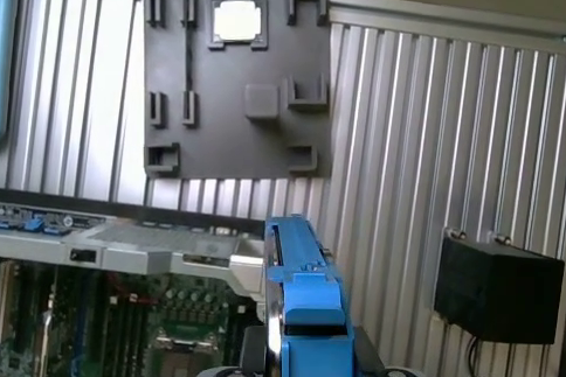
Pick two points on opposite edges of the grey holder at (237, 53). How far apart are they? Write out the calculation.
True span: about 20.1 cm
Edge pixels: (146, 81), (329, 81)
Apparent span = 329 - 146 = 183 px
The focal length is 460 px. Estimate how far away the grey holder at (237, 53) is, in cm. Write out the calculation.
Depth = focal length * true span / apparent span = 460 * 20.1 / 183 = 50.5 cm
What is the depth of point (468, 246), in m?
0.469
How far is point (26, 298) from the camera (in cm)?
49.9
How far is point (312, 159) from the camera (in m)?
0.484
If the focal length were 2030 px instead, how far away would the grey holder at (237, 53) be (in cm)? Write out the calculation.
Depth = focal length * true span / apparent span = 2030 * 20.1 / 183 = 223.0 cm
